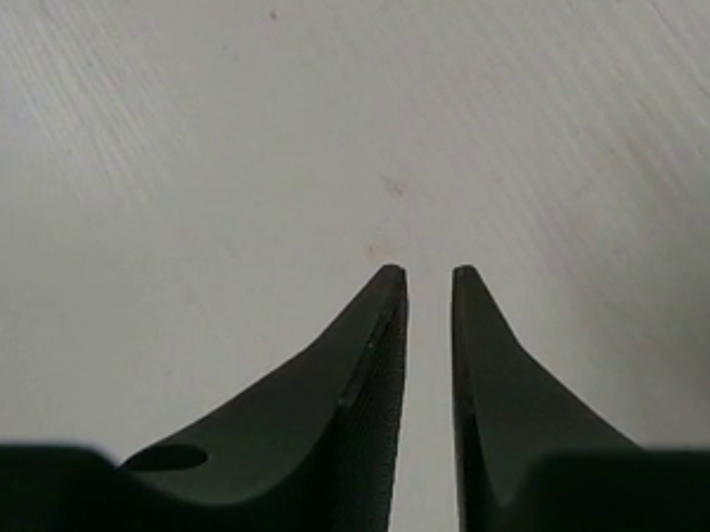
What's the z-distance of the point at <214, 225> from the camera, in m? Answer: roughly 0.313m
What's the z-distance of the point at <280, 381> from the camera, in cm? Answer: roughly 9.9cm
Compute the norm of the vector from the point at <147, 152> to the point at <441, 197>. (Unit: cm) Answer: roughly 12.4cm
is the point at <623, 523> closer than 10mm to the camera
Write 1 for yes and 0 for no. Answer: 0
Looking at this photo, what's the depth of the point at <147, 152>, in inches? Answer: roughly 12.9in
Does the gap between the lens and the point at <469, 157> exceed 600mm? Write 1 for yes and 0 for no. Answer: 0
